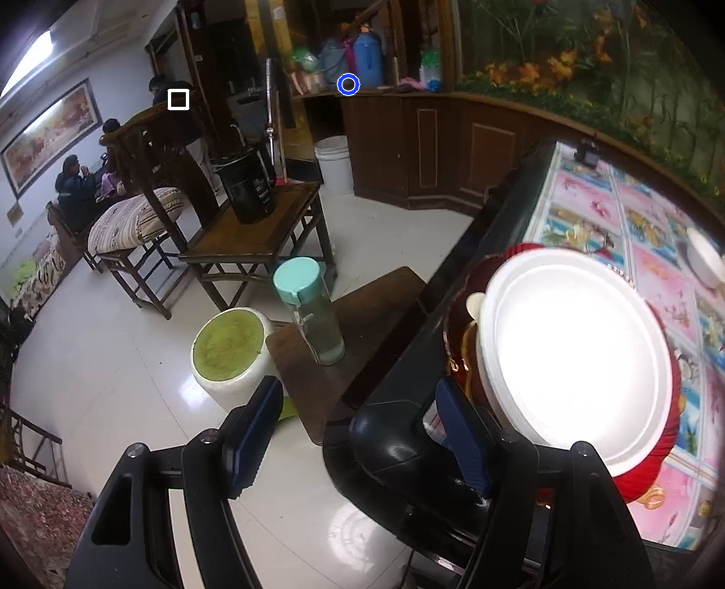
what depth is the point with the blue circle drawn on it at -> Depth: 125.2 centimetres.
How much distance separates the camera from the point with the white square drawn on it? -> Depth: 61.1 centimetres.
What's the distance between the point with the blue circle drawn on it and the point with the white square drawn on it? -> roughly 103.1 centimetres
